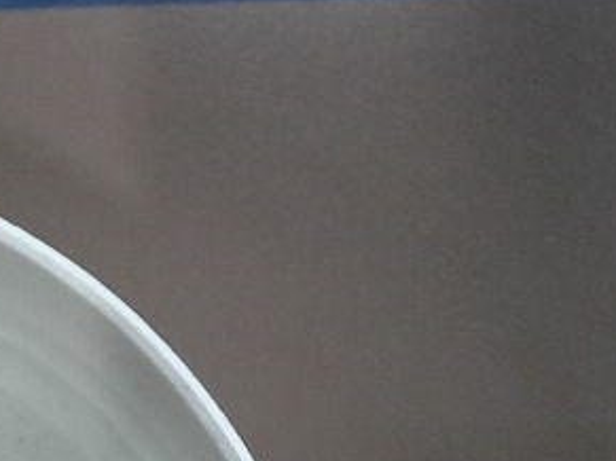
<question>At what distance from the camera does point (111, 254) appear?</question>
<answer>174 millimeters</answer>
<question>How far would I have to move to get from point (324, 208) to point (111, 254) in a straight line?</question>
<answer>39 millimeters</answer>
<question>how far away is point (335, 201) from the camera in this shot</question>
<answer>172 millimeters</answer>
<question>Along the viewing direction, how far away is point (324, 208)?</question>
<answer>172 millimeters</answer>
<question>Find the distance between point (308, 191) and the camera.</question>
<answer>173 millimeters</answer>
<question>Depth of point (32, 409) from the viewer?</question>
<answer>169 millimeters</answer>
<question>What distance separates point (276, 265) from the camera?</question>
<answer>172 millimeters</answer>
